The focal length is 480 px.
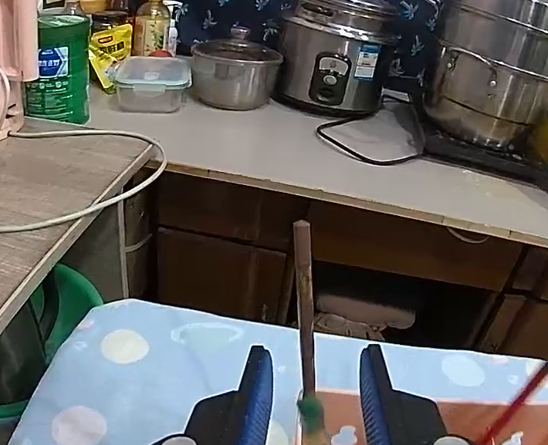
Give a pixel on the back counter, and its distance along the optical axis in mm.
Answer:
(393,175), 779 mm

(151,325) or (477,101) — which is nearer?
(151,325)

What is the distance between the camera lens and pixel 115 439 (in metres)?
0.35

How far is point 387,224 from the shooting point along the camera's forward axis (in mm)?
808

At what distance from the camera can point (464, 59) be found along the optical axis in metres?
0.79

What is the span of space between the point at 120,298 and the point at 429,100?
2.316 ft

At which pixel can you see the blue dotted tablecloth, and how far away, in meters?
(152, 398), 0.393 meters

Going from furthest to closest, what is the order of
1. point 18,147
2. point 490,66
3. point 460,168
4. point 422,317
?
point 422,317 > point 460,168 > point 490,66 > point 18,147

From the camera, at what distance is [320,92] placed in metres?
0.93

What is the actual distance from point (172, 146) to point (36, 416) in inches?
19.35

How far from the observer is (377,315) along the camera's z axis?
1221 mm

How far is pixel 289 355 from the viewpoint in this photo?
1.512 ft

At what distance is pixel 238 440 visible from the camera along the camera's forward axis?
84 millimetres

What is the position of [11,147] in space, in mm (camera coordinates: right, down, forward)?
(-390, -112, 623)

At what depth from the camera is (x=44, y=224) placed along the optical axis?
474 millimetres

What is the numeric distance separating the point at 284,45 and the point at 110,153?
0.47 meters

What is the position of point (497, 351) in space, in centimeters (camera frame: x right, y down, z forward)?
(51.4, 29.9, 98.5)

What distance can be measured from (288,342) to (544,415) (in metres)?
0.28

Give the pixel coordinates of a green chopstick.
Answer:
[314,429]

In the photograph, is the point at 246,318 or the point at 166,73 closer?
the point at 166,73
